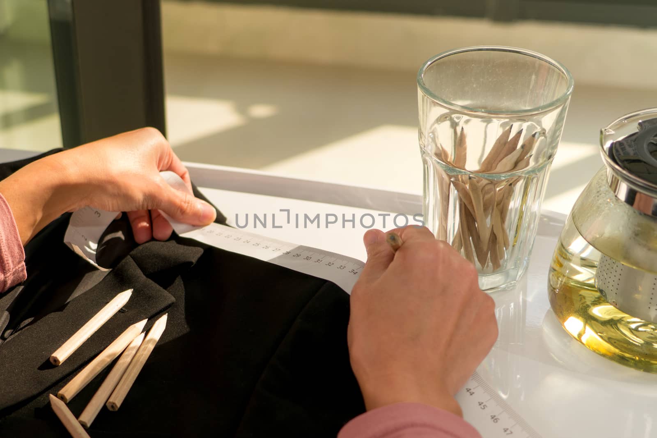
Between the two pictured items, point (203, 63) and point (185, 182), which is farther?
point (203, 63)

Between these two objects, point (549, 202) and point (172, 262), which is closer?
point (172, 262)

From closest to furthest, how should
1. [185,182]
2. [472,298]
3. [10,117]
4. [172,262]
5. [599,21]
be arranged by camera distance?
[472,298]
[172,262]
[185,182]
[10,117]
[599,21]

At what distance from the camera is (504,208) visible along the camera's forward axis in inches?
20.4

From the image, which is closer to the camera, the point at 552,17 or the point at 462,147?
the point at 462,147

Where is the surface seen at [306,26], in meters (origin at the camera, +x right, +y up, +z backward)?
(-0.08, 0.69, -2.23)

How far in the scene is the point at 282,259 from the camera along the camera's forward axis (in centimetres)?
56

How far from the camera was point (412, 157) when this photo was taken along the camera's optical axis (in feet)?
5.82

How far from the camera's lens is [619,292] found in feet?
1.48

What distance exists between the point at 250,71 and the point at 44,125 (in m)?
1.01

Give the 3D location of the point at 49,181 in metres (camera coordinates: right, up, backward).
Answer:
(-0.26, 0.03, -0.57)

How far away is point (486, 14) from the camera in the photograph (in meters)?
2.10

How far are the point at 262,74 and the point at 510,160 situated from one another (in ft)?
5.85

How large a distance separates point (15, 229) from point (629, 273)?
48 centimetres

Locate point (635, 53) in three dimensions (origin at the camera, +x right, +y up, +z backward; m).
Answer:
(1.02, 0.55, -2.07)

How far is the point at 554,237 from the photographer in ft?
2.18

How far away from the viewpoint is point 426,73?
518mm

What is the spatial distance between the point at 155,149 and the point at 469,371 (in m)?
0.38

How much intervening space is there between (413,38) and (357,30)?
20 cm

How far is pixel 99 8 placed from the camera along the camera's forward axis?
1.05 m

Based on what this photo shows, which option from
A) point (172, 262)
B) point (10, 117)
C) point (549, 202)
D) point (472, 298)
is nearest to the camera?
point (472, 298)

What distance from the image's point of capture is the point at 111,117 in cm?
115

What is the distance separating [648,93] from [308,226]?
1768mm
